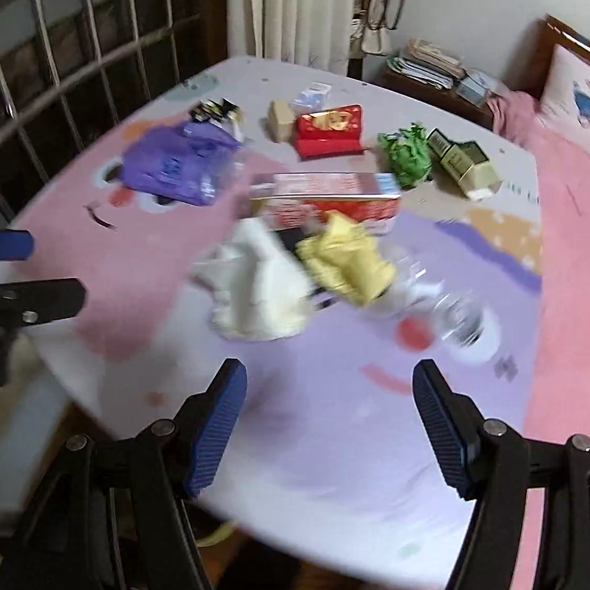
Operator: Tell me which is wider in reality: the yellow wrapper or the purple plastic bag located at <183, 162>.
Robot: the purple plastic bag
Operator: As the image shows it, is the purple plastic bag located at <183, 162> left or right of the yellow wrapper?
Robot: left
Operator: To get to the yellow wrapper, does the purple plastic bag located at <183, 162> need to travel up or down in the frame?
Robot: down
